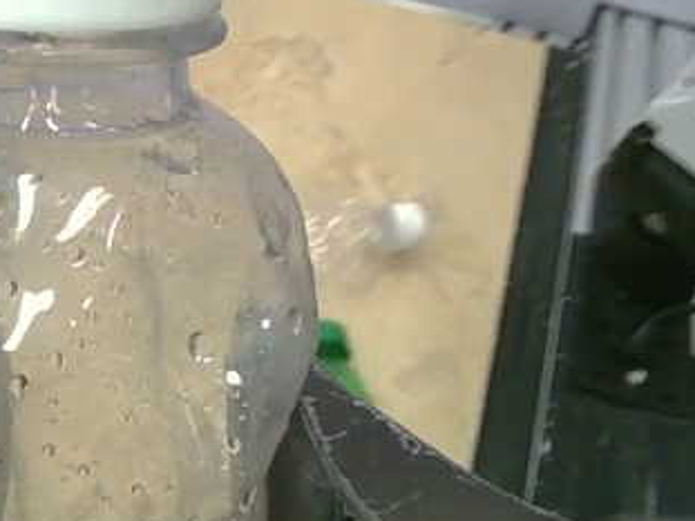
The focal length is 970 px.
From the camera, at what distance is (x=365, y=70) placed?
803 mm

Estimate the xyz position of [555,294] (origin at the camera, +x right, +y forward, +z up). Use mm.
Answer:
(136, 698, -21)

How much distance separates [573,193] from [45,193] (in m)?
0.70

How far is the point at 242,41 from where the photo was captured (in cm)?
80.3

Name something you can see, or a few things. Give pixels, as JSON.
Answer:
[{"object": "clear crinkled bottle", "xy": [77, 356]}]

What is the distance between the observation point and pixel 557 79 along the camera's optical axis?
835mm

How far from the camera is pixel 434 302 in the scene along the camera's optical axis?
0.67 m

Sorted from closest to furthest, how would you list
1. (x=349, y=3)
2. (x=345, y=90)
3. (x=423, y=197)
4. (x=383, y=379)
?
(x=383, y=379)
(x=423, y=197)
(x=345, y=90)
(x=349, y=3)

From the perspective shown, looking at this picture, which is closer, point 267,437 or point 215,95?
point 267,437

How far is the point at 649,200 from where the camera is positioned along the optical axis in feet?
1.97

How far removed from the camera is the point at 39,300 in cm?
8.3

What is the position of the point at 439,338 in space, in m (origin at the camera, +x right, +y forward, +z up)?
(0.056, 0.658, -0.049)

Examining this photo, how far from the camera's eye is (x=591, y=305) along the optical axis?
674mm

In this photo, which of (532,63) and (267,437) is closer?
(267,437)

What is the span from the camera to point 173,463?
91mm

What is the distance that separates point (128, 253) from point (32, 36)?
0.073 ft

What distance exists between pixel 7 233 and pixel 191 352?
0.02 m

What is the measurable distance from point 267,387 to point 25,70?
39 mm
